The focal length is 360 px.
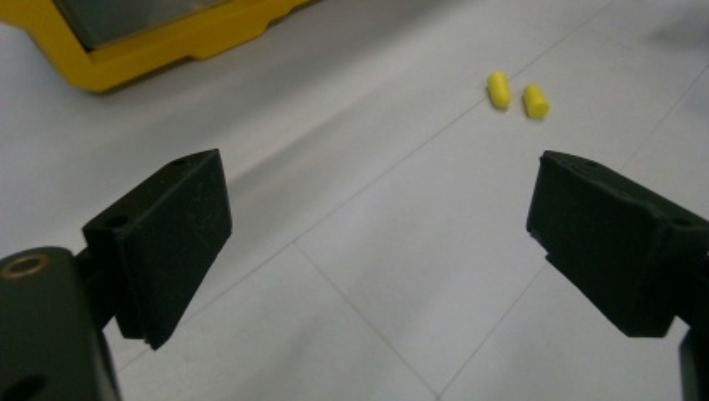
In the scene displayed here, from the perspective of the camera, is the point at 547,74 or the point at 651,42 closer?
the point at 547,74

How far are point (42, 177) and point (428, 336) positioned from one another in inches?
8.34

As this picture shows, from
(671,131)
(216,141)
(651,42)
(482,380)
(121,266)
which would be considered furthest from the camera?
(651,42)

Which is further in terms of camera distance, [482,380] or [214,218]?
[482,380]

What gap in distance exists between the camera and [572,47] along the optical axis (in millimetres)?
285

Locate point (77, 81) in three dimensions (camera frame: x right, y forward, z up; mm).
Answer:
(-157, 204, 68)

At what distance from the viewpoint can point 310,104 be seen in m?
0.232

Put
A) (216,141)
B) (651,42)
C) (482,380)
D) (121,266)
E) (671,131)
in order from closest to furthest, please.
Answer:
(121,266)
(482,380)
(216,141)
(671,131)
(651,42)

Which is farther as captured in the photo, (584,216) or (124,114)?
(124,114)

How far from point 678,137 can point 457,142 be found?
0.492 feet

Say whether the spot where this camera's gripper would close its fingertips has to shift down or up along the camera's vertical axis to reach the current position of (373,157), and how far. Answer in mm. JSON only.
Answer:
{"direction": "up", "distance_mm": 20}

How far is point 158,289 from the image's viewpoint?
0.071 metres

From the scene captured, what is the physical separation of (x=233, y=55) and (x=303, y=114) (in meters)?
0.078

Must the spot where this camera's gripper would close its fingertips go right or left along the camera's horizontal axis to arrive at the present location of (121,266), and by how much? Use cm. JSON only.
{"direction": "left", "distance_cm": 4.7}

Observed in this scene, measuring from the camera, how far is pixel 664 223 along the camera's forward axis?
0.064 metres

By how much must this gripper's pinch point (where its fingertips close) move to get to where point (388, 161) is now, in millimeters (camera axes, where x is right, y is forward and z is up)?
(15, 102, 18)

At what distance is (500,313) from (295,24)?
9.78 inches

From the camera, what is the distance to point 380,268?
0.566ft

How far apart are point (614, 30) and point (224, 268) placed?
0.355 m

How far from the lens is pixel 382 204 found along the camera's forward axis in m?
0.193

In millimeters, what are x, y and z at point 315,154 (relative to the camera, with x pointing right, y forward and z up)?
(-23, 209, 27)

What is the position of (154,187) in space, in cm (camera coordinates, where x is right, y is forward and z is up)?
(-4.3, 7.7, 0.3)

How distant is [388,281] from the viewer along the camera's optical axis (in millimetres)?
169

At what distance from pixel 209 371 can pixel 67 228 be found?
4.07 inches

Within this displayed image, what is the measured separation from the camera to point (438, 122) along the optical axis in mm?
230

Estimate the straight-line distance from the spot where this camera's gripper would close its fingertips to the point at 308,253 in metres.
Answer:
0.078

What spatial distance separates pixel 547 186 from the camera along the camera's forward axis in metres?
0.091
